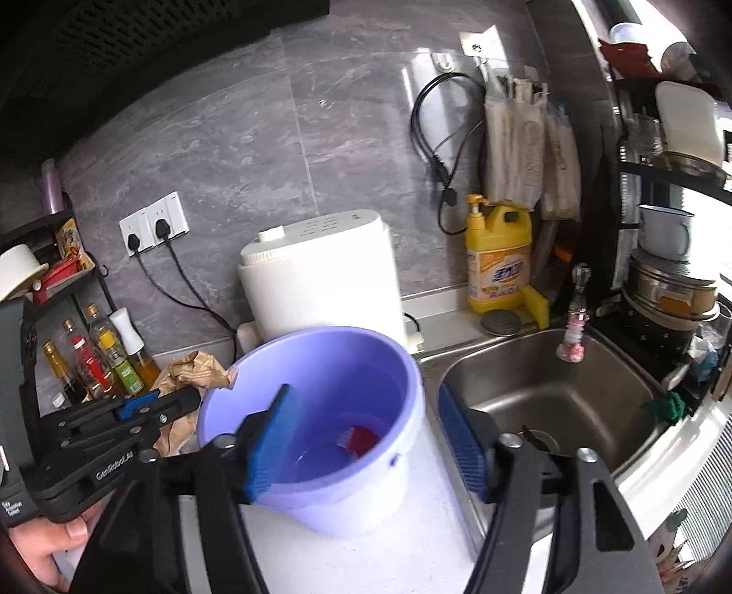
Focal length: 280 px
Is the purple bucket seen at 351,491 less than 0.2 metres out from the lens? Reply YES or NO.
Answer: YES.
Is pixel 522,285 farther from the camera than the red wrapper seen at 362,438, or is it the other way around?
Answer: pixel 522,285
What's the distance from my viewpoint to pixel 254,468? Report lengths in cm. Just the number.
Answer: 7.0
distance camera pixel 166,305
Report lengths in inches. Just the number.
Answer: 20.4
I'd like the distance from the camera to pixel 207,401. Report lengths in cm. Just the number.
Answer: 22.0
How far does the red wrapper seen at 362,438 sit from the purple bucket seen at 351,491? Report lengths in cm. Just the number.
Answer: 18.4
